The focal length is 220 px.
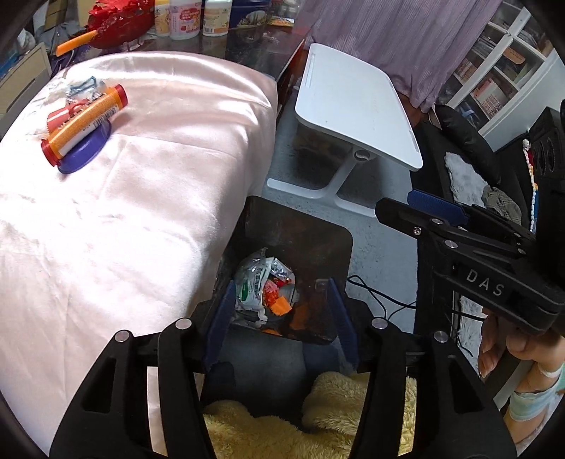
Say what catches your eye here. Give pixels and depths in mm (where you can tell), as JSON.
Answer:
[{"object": "dark bin", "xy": [318, 226], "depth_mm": 351}, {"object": "orange tube", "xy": [85, 124]}]

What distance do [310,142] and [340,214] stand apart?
24.7 centimetres

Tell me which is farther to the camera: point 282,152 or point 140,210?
point 282,152

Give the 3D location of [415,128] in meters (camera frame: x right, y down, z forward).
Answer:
(0.626, -0.470, 0.812)

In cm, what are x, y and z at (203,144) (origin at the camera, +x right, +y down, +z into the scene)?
(-6.7, -7.1, 16.6)

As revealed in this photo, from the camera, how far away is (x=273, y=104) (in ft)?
0.72

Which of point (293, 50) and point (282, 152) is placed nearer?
point (293, 50)

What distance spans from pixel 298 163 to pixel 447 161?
0.57 m

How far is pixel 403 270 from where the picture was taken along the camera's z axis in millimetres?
625

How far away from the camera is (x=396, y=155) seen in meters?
0.43

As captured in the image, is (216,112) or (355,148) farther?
(355,148)

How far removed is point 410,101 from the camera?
1.24 meters

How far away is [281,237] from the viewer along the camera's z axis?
421 millimetres

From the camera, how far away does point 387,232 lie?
0.66 metres

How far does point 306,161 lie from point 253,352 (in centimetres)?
57.8

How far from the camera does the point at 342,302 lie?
0.308 feet

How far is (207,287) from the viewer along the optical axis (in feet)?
0.54

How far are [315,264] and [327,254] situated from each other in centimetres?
5.8
